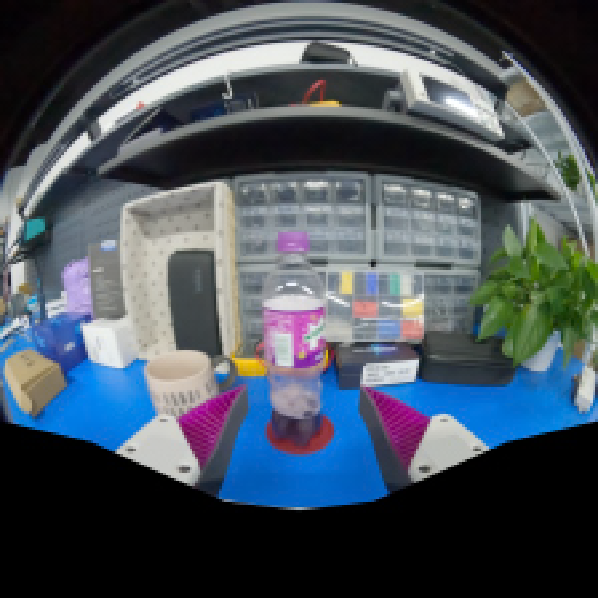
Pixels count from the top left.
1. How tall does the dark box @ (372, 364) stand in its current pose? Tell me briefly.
I'd say 5.3 cm.
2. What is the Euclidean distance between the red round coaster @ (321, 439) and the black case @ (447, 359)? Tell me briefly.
23.9 cm
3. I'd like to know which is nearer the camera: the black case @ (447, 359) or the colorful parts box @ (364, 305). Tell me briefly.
The black case is nearer.
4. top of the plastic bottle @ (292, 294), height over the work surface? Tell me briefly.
It reaches 23.4 cm.
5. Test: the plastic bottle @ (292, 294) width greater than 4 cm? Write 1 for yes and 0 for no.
1
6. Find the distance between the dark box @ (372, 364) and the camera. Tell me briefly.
Depth: 34.8 cm.
